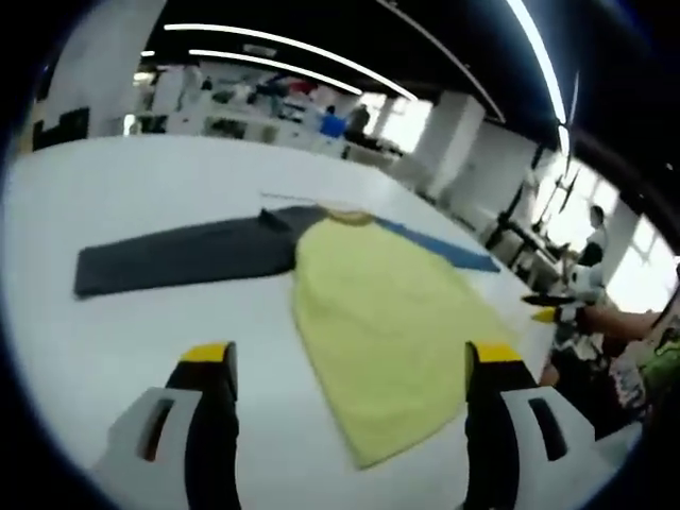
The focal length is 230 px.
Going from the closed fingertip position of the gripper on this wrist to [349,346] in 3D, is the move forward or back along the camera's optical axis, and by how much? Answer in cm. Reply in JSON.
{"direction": "forward", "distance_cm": 8.8}

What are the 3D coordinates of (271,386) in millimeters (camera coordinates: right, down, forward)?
(-63, 110, 150)

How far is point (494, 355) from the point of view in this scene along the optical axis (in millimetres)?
83

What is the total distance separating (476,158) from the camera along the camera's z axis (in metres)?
4.120

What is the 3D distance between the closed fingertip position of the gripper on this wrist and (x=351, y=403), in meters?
0.088

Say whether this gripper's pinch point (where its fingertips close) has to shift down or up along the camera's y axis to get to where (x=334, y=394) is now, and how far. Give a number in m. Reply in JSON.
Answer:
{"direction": "down", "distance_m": 0.073}

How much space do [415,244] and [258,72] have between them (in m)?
6.785

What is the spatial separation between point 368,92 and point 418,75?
2315 mm

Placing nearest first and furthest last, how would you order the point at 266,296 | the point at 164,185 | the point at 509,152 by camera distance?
the point at 266,296 < the point at 164,185 < the point at 509,152

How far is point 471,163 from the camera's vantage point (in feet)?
13.854

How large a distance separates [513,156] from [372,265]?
4.922 metres

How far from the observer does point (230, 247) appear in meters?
0.270

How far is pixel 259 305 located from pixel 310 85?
705.9 centimetres

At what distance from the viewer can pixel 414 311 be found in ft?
0.967

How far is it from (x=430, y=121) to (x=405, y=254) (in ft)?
15.401

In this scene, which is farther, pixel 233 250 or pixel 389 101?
pixel 389 101

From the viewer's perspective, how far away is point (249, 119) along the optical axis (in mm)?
1894

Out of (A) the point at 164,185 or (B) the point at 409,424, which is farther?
(A) the point at 164,185

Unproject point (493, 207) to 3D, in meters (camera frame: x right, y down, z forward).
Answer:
(2.927, -0.844, 3.878)

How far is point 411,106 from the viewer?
16.083ft

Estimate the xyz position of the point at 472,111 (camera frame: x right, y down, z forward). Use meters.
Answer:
(2.406, -2.710, 3.343)

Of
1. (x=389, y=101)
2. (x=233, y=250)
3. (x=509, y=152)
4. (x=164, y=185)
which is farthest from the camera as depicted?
(x=389, y=101)

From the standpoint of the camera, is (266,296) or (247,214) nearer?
(266,296)

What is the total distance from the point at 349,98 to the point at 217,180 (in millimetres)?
7090

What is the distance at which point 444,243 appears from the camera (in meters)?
0.578

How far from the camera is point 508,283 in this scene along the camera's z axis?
0.536 m

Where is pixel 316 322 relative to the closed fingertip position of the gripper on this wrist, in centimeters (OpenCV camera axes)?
(-3.2, 2.5, 9.9)
